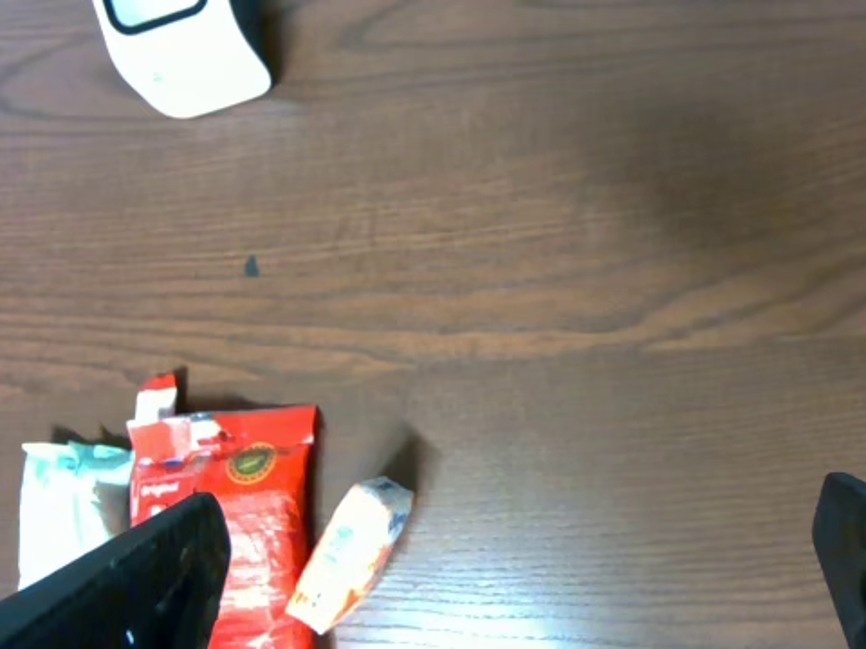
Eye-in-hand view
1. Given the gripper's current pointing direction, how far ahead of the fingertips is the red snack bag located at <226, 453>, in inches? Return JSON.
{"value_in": 8}
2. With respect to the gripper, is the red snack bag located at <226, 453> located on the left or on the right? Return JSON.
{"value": "left"}
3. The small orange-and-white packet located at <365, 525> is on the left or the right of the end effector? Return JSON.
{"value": "left"}
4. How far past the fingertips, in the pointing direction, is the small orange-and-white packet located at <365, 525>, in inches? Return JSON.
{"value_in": 6}
